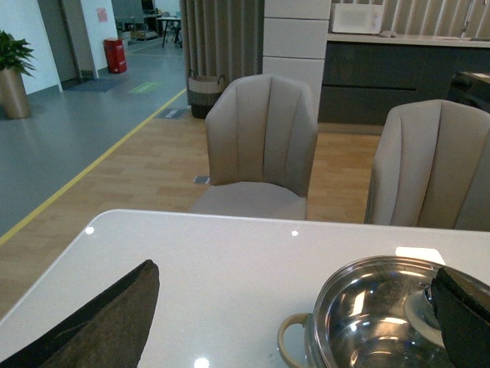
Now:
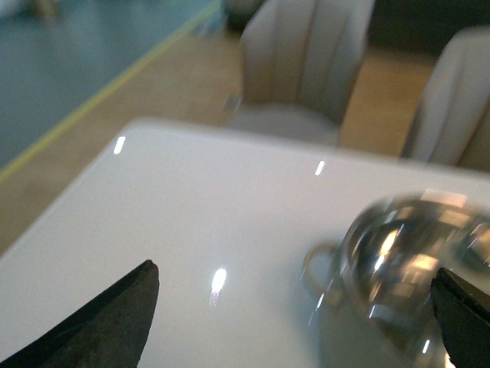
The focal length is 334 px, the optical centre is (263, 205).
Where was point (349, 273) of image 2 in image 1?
[324, 340]
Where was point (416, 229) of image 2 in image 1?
[382, 287]
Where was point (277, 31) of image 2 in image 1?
[238, 115]
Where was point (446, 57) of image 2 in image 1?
[388, 127]
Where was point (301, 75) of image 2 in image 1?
[263, 151]
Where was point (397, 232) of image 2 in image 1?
[364, 293]
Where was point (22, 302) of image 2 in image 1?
out of view
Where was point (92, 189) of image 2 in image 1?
[61, 283]
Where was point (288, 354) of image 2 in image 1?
out of view
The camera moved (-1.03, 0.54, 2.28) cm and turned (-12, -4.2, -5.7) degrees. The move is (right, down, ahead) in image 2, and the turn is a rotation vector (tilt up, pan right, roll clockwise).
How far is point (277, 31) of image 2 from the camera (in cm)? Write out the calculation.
Same point in image 1: (238, 115)
Lens distortion: small
Without the rotation = (238, 115) rotated by (12, 4.2, 5.7) degrees = (275, 34)
Disparity in y = 34 - 31 = 3 px, too small to triangulate
Depth by eye ≈ 131.0 cm
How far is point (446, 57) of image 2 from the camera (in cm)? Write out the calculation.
Same point in image 1: (388, 127)
Lens distortion: small
Without the rotation = (388, 127) rotated by (12, 4.2, 5.7) degrees = (439, 60)
Disparity in x = 439 - 446 = -7 px, too small to triangulate
Depth by eye ≈ 93.8 cm
